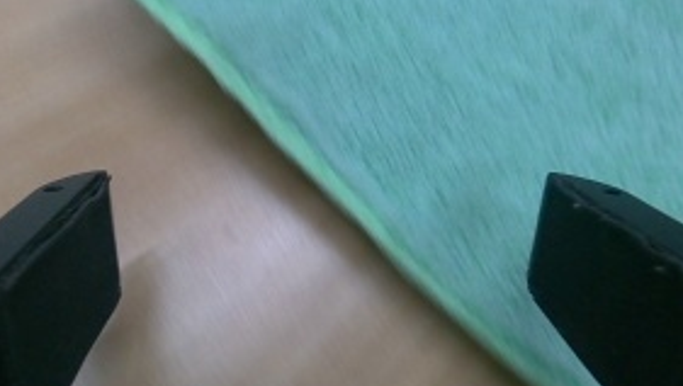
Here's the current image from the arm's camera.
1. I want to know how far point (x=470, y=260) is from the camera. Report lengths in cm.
Approximately 12.8 cm.
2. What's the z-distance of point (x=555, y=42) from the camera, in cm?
Approximately 16.5 cm.
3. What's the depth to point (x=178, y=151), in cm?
Approximately 13.1 cm.
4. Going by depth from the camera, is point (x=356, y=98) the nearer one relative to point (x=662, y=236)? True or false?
False.
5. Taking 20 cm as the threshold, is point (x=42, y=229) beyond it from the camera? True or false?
False.
